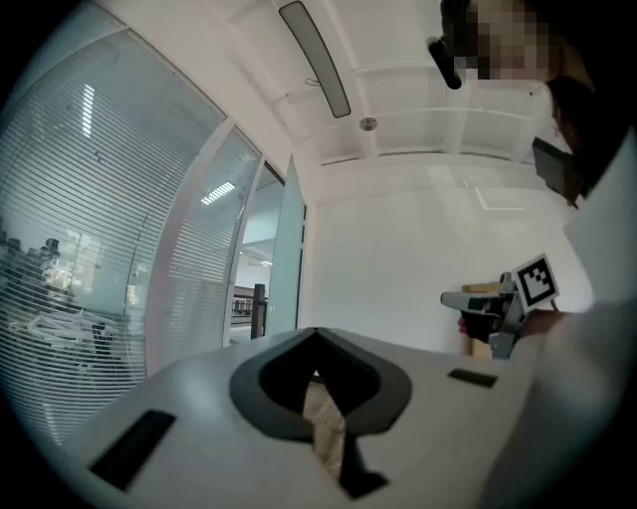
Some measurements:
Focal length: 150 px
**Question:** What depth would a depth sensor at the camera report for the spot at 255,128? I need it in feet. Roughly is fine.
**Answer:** 4

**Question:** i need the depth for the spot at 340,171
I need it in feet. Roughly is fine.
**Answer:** 8

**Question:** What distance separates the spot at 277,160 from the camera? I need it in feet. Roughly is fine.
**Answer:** 5

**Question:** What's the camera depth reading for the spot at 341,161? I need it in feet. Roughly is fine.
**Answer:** 8

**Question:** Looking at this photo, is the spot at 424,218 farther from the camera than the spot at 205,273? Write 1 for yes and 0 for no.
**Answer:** 1

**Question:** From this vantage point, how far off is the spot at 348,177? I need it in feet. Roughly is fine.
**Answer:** 8

